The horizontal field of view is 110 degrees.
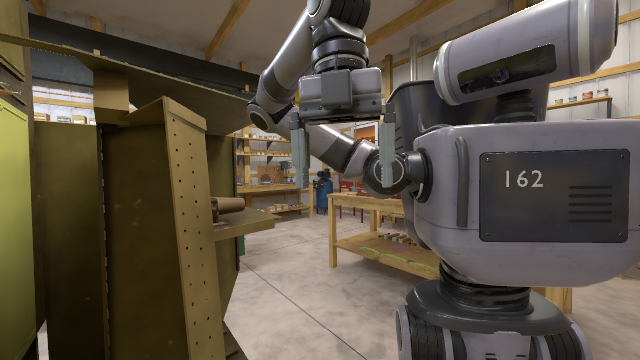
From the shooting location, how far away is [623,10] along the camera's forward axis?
2.764 meters

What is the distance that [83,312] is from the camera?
91.7 cm

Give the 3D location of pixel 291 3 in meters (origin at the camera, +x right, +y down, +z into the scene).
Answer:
(-0.443, -2.743, 3.533)

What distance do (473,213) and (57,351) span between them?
4.878 feet

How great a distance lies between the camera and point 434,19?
397.9 centimetres

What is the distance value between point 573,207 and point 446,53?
1.137ft

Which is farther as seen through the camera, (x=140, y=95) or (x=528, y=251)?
(x=140, y=95)

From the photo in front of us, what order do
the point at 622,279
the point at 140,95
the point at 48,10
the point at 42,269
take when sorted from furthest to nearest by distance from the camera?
the point at 48,10 → the point at 622,279 → the point at 42,269 → the point at 140,95

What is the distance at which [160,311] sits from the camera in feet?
1.483

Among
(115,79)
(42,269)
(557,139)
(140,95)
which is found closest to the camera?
(557,139)

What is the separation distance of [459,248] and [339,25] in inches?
15.38

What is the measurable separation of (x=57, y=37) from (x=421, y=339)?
18.736ft

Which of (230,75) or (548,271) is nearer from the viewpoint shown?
(548,271)

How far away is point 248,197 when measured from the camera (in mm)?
5439

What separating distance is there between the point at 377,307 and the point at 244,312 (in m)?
1.132

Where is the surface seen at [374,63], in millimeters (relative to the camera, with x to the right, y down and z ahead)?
(1333, -2849, 5560)

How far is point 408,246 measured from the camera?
8.539 ft

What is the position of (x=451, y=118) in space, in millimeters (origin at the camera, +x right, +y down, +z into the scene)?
(328, -153, 567)

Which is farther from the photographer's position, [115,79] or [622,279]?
[622,279]

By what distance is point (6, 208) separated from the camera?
60.8cm

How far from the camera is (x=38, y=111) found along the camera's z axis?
11.326 ft

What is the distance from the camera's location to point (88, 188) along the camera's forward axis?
3.022 ft

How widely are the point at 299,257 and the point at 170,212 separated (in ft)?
9.330
